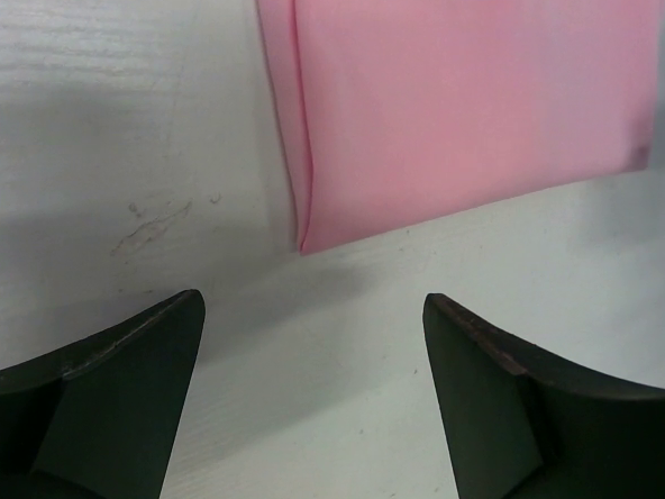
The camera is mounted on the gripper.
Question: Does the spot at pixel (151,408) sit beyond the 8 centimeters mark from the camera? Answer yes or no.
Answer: yes

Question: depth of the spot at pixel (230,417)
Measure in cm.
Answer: ~17.1 centimeters

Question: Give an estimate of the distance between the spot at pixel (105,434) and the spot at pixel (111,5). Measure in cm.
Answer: ~11.0 centimeters

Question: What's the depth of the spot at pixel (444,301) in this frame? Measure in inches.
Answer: ~5.2 inches

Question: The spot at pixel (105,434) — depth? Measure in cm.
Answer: ~8.7 centimeters

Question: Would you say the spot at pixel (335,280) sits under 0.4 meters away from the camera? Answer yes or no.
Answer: yes

